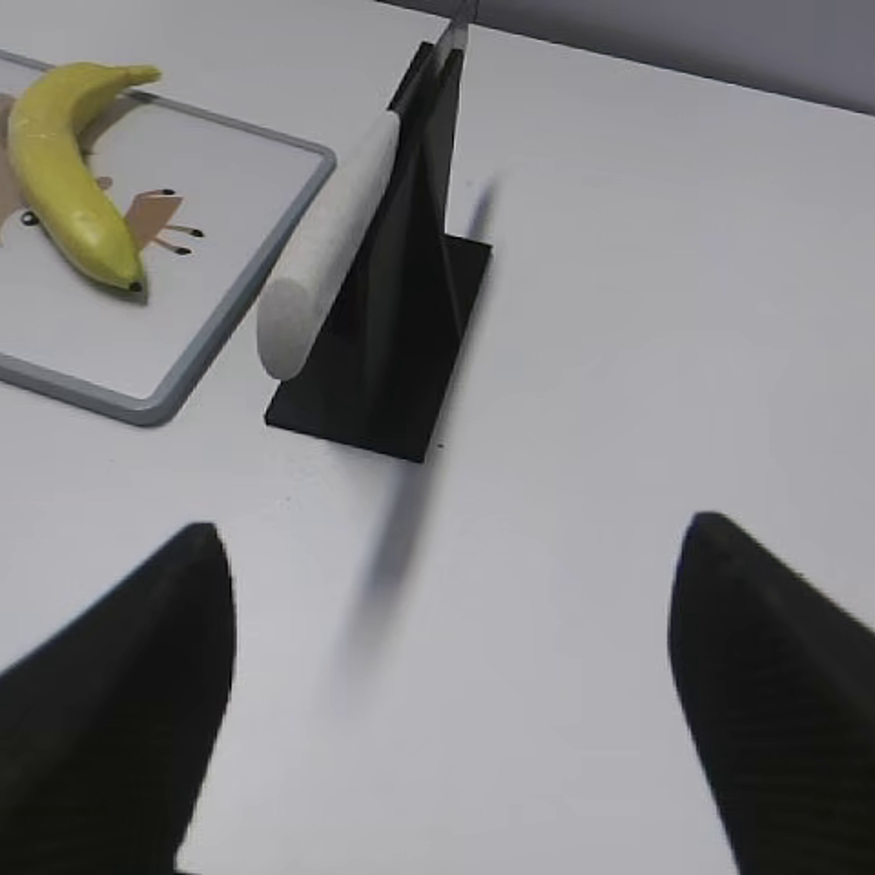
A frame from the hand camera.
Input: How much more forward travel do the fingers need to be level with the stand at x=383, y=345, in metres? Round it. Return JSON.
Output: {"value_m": 0.28}
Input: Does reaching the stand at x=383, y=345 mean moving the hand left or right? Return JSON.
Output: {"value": "left"}
